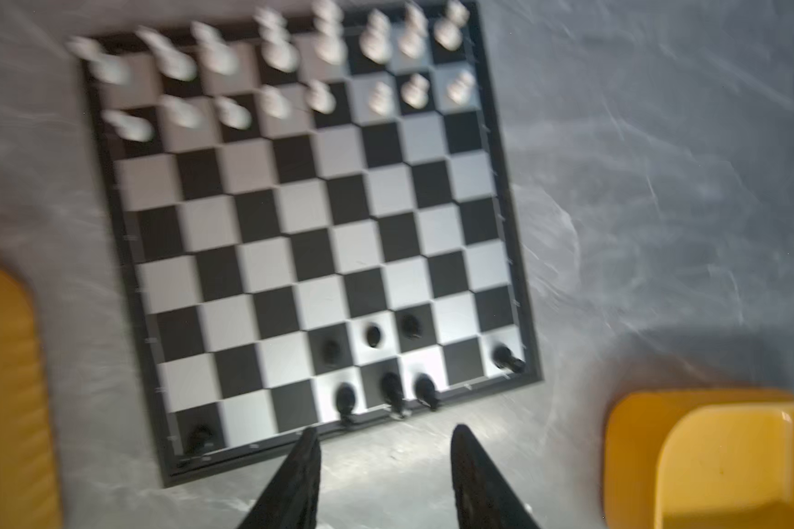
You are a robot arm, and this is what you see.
To extend this photo's scene beyond the gripper, continuing away from the black pawn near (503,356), should I add canvas on the left or right edge? left
Were the black pawn moved across to the gripper's other side, would it appear left of the gripper in the image? yes
